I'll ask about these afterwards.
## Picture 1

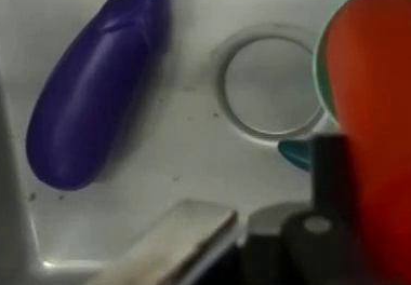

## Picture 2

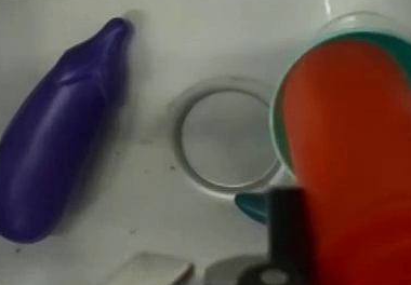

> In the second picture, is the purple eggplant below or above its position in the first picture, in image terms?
below
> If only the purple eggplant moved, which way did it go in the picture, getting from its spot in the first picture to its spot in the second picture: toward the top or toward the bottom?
toward the bottom
